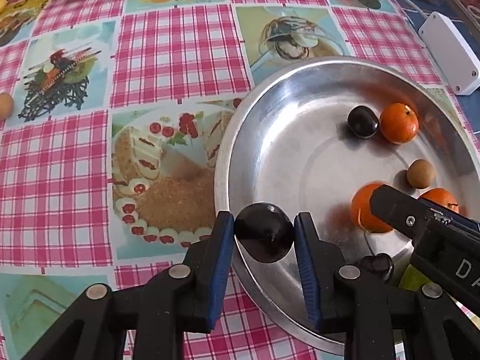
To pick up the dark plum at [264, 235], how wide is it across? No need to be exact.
Best guess: 2cm.
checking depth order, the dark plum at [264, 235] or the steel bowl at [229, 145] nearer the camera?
Looks like the dark plum.
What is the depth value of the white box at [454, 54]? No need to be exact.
Close to 27cm.
